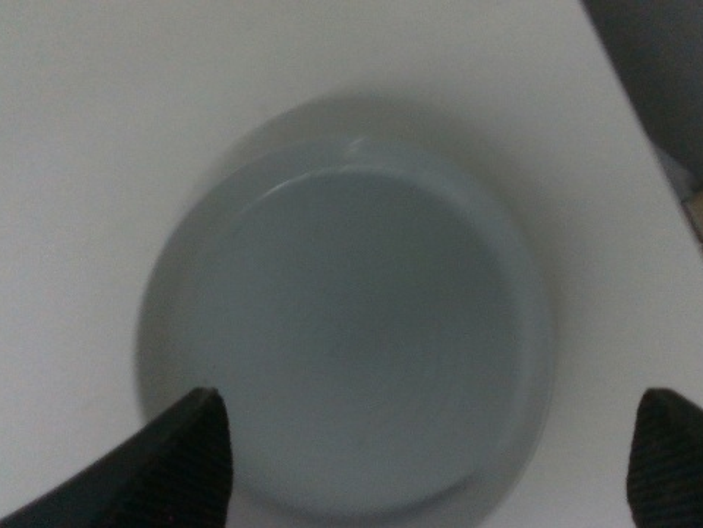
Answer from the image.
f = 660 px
1. Is there a light grey bowl in view?
Yes
2. Quick one: depth of the point at <340, 134>? [metres] Digits only.
0.303
